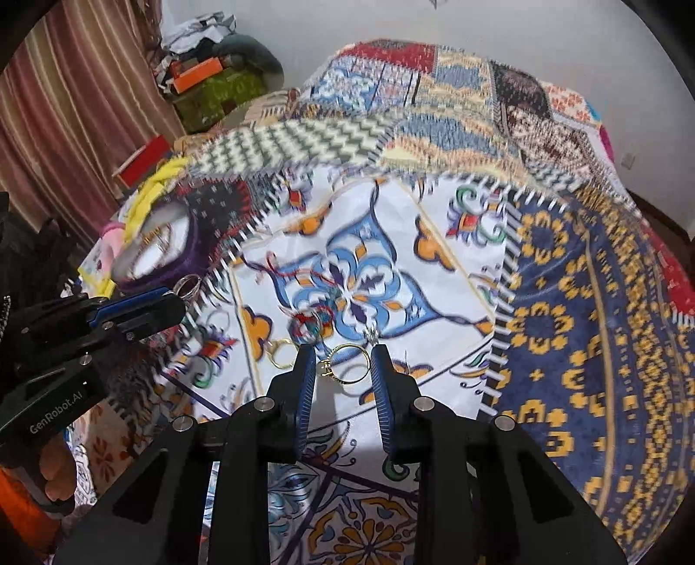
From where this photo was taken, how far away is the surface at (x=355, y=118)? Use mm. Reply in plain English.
Estimated at 256 millimeters.
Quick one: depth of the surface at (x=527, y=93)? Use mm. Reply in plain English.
Approximately 368 millimeters.
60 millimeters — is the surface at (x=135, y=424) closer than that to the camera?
no
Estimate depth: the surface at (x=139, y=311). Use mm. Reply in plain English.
About 112 millimeters.
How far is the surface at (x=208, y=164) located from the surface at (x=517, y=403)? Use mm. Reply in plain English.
Close to 379 millimeters.
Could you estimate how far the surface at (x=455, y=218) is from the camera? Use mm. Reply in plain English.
Roughly 168 millimeters.
